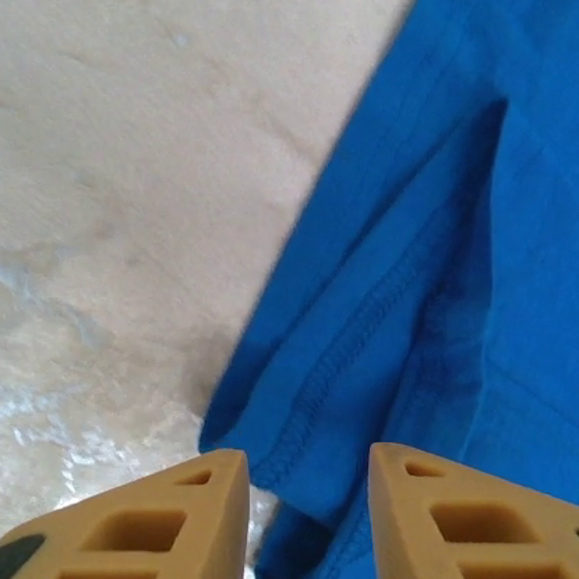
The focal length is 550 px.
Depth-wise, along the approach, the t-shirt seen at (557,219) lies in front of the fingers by 93 mm.
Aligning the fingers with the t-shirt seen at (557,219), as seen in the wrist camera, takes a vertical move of 11 mm up.
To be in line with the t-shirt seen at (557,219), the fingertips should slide 80 mm right.
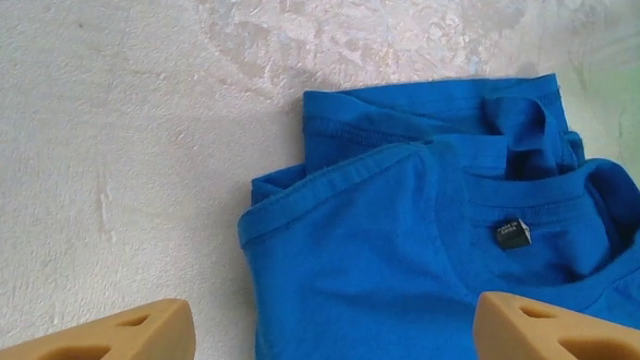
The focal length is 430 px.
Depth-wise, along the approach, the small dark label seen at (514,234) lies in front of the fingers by 114 mm.
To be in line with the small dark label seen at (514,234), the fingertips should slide 97 mm right.
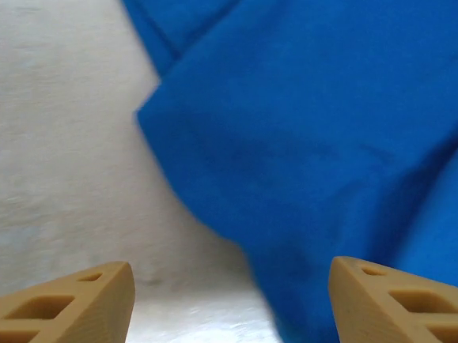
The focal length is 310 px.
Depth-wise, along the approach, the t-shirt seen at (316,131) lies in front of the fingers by 66 mm.
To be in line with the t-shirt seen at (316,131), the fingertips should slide 41 mm right.
